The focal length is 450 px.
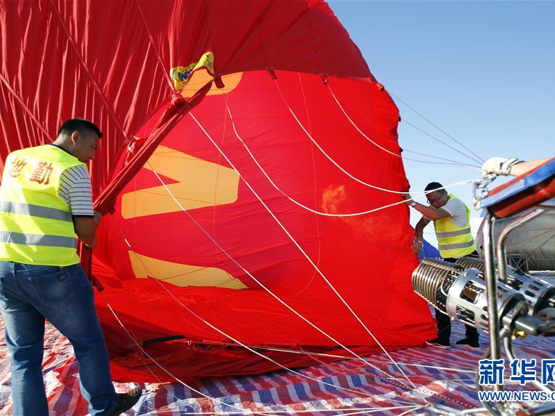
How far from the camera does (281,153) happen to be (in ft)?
14.3

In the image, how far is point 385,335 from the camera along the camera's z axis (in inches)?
126

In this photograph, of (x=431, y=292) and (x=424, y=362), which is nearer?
(x=431, y=292)

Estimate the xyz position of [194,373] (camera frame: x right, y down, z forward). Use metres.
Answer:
(-0.46, 0.92, 2.47)

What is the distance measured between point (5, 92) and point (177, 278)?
247 centimetres

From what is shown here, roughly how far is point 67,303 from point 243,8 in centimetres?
201

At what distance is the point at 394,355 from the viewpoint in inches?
117

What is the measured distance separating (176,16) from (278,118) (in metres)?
1.88

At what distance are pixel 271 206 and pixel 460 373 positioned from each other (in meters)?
2.39

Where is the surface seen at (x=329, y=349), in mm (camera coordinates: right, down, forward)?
(351, 954, 3011)

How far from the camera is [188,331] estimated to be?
2.99 m

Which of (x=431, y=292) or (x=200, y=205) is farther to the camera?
(x=200, y=205)

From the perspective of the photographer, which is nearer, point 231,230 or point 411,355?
point 411,355

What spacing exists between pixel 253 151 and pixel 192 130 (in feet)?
2.24

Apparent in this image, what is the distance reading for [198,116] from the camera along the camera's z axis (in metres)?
4.48

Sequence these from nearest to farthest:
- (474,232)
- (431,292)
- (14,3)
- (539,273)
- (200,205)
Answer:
(431,292)
(14,3)
(200,205)
(539,273)
(474,232)

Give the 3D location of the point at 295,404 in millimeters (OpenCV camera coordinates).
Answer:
(89, 972, 2211)

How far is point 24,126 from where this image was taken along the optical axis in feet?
8.49

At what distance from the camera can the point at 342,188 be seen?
4026 millimetres

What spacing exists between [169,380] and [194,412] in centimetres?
39

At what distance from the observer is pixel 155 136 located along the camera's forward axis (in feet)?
7.97

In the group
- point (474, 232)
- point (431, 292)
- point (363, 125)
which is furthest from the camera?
point (474, 232)

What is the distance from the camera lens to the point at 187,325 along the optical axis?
3.12 meters
